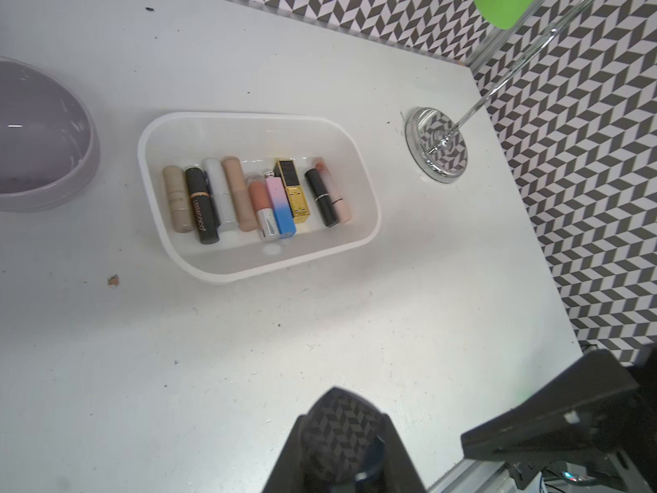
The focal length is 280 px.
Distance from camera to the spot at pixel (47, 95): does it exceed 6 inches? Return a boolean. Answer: true
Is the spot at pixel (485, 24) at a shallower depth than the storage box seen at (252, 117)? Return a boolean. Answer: false
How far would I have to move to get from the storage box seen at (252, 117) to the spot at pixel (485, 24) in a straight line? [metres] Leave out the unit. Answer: 0.654
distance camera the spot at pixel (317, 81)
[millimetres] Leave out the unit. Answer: 493
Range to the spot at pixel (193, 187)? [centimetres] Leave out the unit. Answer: 32.4
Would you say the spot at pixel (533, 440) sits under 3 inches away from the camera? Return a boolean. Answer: false
